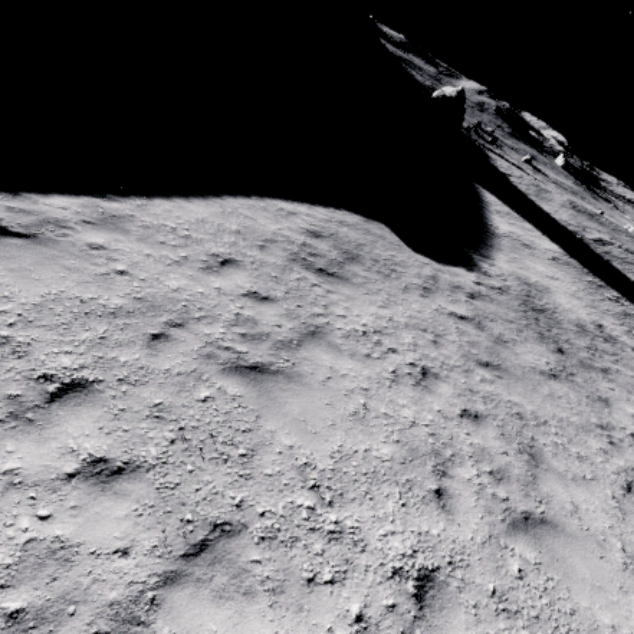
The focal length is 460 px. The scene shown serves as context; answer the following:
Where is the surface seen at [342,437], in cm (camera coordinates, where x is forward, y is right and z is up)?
(610, 33, -152)

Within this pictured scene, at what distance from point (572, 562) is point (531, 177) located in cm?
4045

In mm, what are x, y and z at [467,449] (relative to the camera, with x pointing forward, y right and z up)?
(7156, 2255, -1947)

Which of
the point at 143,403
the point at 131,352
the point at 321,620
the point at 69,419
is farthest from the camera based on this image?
the point at 131,352

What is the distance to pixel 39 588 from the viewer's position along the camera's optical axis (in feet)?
11.6

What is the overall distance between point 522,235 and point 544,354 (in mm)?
15209

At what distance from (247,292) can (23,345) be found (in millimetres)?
3586

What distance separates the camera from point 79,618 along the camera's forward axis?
349cm

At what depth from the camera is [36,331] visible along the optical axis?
210 inches

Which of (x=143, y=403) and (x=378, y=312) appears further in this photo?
(x=378, y=312)

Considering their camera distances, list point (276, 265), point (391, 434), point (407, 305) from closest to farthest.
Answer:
1. point (391, 434)
2. point (276, 265)
3. point (407, 305)

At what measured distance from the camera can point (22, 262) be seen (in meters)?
6.08

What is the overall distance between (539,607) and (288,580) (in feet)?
9.67

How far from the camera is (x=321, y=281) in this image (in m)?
9.62

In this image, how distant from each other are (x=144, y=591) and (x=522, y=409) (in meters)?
7.54

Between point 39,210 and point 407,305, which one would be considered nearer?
point 39,210

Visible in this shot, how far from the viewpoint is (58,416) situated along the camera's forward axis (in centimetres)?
462

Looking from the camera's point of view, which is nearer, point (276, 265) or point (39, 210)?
point (39, 210)

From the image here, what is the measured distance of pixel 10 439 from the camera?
4.26 meters

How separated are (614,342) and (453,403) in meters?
12.3

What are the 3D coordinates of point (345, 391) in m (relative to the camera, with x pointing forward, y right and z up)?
(6.91, 0.41, -1.07)

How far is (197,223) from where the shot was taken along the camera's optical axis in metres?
9.23

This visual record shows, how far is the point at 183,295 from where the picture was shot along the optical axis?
7.04 metres
